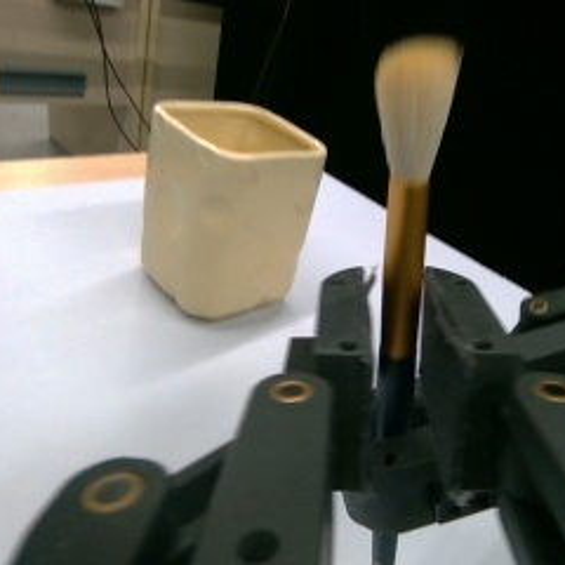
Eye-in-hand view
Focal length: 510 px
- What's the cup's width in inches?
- Around 3.8 in across.
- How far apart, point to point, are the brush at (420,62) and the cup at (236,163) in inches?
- Estimated: 6.8 in.
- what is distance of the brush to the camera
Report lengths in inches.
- Roughly 3.6 in.
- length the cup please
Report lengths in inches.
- Around 5.4 in, longest side.
